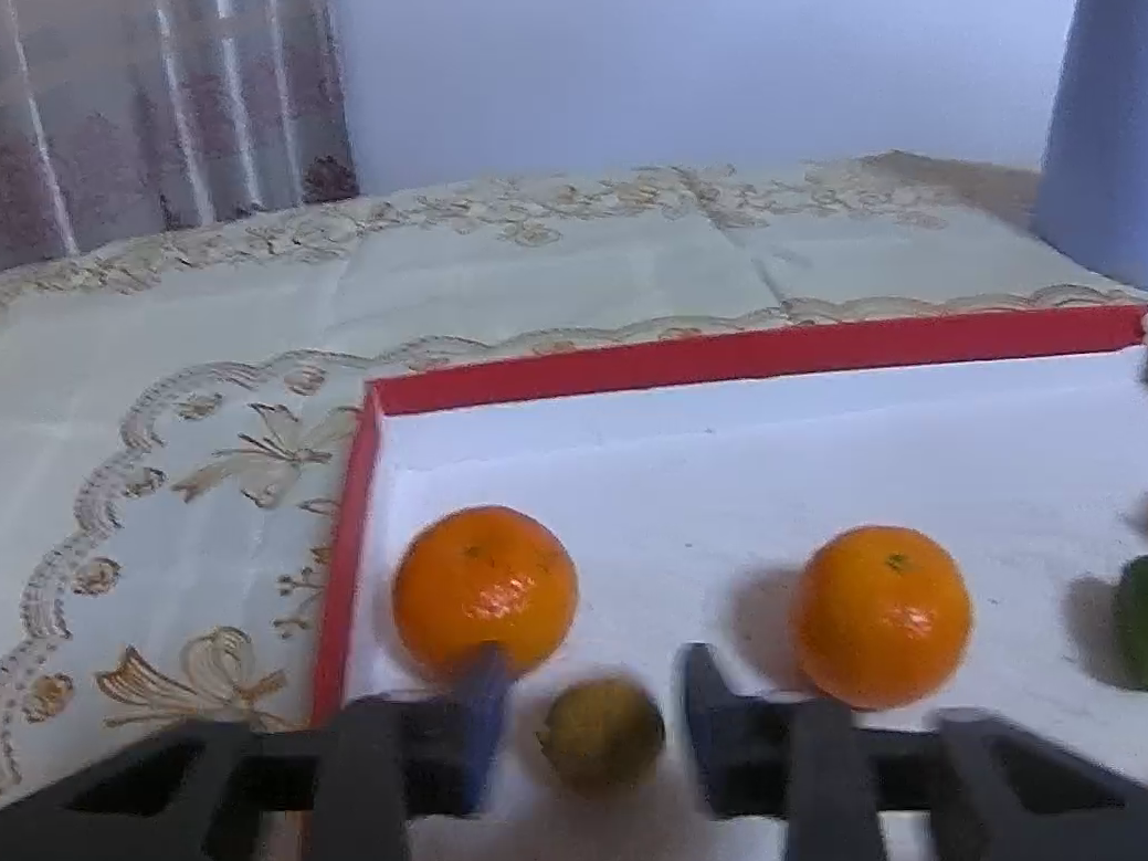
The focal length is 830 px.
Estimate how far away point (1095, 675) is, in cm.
18.4
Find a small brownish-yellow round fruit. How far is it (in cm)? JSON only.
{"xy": [602, 733], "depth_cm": 14.3}
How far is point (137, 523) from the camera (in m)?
0.252
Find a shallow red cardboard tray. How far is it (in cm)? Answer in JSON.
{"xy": [343, 556], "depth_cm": 19.3}
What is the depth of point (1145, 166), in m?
0.365
